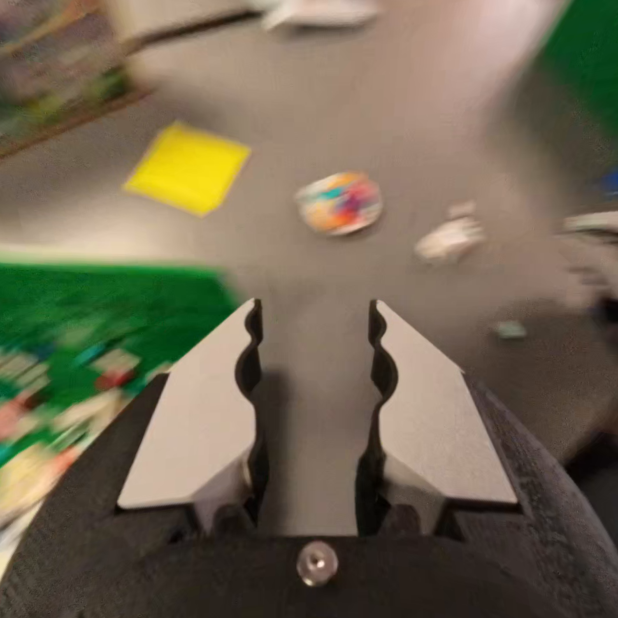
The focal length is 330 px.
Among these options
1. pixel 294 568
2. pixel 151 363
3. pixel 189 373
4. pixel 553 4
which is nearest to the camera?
pixel 294 568

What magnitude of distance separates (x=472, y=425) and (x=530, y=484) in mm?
16

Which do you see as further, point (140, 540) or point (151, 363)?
point (151, 363)

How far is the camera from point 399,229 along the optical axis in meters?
0.340

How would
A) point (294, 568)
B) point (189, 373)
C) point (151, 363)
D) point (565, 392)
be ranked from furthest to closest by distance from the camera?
point (565, 392)
point (151, 363)
point (189, 373)
point (294, 568)

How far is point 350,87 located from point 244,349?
0.418m

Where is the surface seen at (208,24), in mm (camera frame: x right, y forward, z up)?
(-115, 423, 327)

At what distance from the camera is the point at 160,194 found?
320 millimetres

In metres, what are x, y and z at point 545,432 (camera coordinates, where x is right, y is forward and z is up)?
(0.206, 0.272, -0.109)

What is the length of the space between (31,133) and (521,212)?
48.6 cm

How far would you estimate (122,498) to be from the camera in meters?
0.061

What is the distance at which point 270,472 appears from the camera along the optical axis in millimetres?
234

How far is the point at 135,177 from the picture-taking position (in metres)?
0.325

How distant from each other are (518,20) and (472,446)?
69.3 cm

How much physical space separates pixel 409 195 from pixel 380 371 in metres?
0.302

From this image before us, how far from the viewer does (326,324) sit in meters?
0.289

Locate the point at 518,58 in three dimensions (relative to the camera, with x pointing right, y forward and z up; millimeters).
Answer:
(292, 482, 343)

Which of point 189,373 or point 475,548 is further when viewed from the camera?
point 189,373

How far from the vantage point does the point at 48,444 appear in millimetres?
220

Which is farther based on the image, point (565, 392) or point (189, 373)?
point (565, 392)

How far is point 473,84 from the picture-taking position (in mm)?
446

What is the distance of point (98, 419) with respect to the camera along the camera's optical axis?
226 mm

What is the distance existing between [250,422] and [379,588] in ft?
0.140
